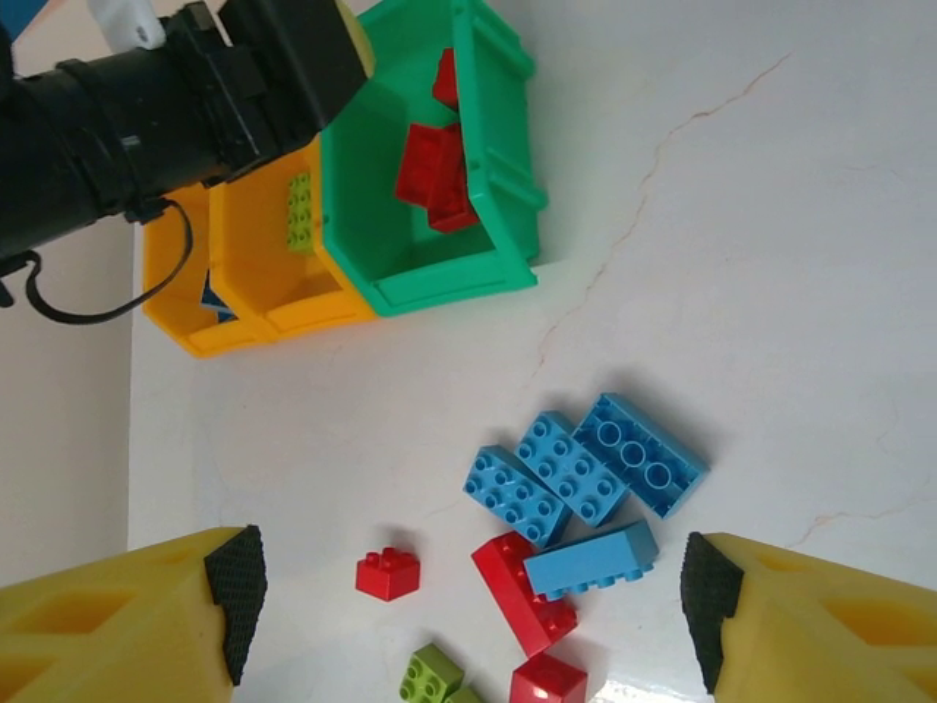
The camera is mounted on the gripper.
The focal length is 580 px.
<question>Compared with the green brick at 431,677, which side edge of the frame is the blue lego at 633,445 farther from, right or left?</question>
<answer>left</answer>
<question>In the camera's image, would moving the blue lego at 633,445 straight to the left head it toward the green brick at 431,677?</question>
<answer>yes</answer>
